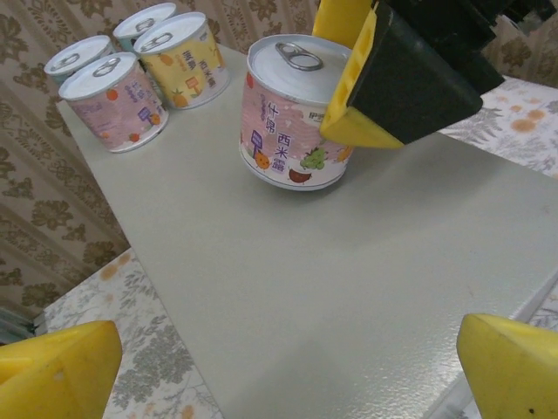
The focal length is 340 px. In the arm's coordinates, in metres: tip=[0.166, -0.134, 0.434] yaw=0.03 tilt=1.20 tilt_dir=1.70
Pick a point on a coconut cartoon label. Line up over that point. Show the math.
Coconut cartoon label: pixel (283, 147)
Where the gripper would land: (332, 399)
Offset right in the picture ~ -0.007 m
Offset up in the picture ~ 0.114 m
Picture right, in the arm's axes = (cos(yaw), sin(yaw)) = (cos(0.03), sin(0.03)) = (1.000, 0.030)
Picture up, in the arm's axes = (-sin(yaw), cos(yaw)) = (-0.030, 1.000)
Move = offset right * picture right + offset up * picture up = -0.007 * (1.000, 0.030) + 0.114 * (-0.030, 1.000) = (-0.010, 0.114) m
Target = tip + move = (0.166, -0.134) + (-0.010, 0.114) = (0.156, -0.020) m
Distance to move = sqrt((-0.010)**2 + 0.114**2) = 0.114 m
Lined up before moving (within 0.02 m)? 0.114 >= 0.02, so no
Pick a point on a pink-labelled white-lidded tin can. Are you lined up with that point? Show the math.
Pink-labelled white-lidded tin can: pixel (111, 93)
Where the gripper would land: (332, 399)
Offset right in the picture ~ -0.155 m
Offset up in the picture ~ 0.229 m
Picture right, in the arm's axes = (cos(yaw), sin(yaw)) = (cos(0.03), sin(0.03)) = (1.000, 0.030)
Picture up, in the arm's axes = (-sin(yaw), cos(yaw)) = (-0.030, 1.000)
Move = offset right * picture right + offset up * picture up = -0.155 * (1.000, 0.030) + 0.229 * (-0.030, 1.000) = (-0.162, 0.224) m
Target = tip + move = (0.166, -0.134) + (-0.162, 0.224) = (0.004, 0.090) m
Distance to move = sqrt((-0.162)**2 + 0.224**2) = 0.276 m
Lined up (within 0.02 m)? 0.276 >= 0.02, so no
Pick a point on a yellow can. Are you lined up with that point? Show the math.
Yellow can: pixel (179, 52)
Where the gripper would land: (332, 399)
Offset right in the picture ~ -0.101 m
Offset up in the picture ~ 0.273 m
Picture right, in the arm's axes = (cos(yaw), sin(yaw)) = (cos(0.03), sin(0.03)) = (1.000, 0.030)
Picture up, in the arm's axes = (-sin(yaw), cos(yaw)) = (-0.030, 1.000)
Move = offset right * picture right + offset up * picture up = -0.101 * (1.000, 0.030) + 0.273 * (-0.030, 1.000) = (-0.109, 0.270) m
Target = tip + move = (0.166, -0.134) + (-0.109, 0.270) = (0.057, 0.136) m
Distance to move = sqrt((-0.109)**2 + 0.270**2) = 0.291 m
Lined up (within 0.02 m)? 0.291 >= 0.02, so no
